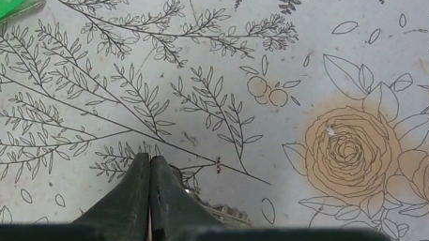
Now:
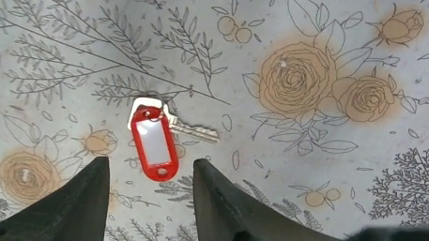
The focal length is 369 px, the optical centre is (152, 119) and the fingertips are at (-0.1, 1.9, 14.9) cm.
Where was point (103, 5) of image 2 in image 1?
[117, 62]
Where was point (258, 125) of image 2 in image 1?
[311, 214]
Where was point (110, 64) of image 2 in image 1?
[118, 128]
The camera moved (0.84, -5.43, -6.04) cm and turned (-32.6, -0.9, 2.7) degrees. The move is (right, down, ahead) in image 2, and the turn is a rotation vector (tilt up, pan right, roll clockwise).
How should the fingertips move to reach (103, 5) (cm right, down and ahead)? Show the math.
Same point in image 1: (117, 62)
Lens distortion: small
With the camera's turn undone = (117, 62) rotated by (32.6, 0.9, -2.7) degrees = (103, -203)
Disparity in y = -203 - 5 = -208 px
Pixels from centre = -203 - 119 = -322 px
Depth = (focal length * move down - pixels from centre * move ahead) / disparity = (369 * (-5.43) - (-322) * (-6.04)) / (-208) = (-2003.67 - 1944.88) / (-208) = -3948.55 / (-208) = 19.0 cm
Right of the camera = (x - centre x) * depth / focal length = (103 - 152) * 19.0 / 369 = -2.5 cm
Down from the camera = (y - centre y) * depth / focal length = (5 - 119) * 19.0 / 369 = -5.9 cm
From the fingertips = (right, down, depth) - fingertips = (-2.5, -5.9, 19.0) - (-0.1, 1.9, 14.9) = (-2.4, -7.8, 4.1) cm
Would closing now pinch that exact spot? no
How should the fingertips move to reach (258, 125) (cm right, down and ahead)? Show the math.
Same point in image 1: (311, 214)
Lens distortion: small
With the camera's turn undone = (311, 214) rotated by (32.6, 0.9, -2.7) degrees = (321, -10)
Disparity in y = -10 - 125 = -135 px
Pixels from centre = -10 - 119 = -129 px
Depth = (focal length * move down - pixels from centre * move ahead) / disparity = (369 * (-5.43) - (-129) * (-6.04)) / (-135) = (-2003.67 - 779.16) / (-135) = -2782.83 / (-135) = 20.6 cm
Right of the camera = (x - centre x) * depth / focal length = (258 - 152) * 20.6 / 369 = 5.9 cm
Down from the camera = (y - centre y) * depth / focal length = (125 - 119) * 20.6 / 369 = 0.3 cm
From the fingertips = (right, down, depth) - fingertips = (5.9, 0.3, 20.6) - (-0.1, 1.9, 14.9) = (6.0, -1.6, 5.7) cm
Would closing now pinch that exact spot? no
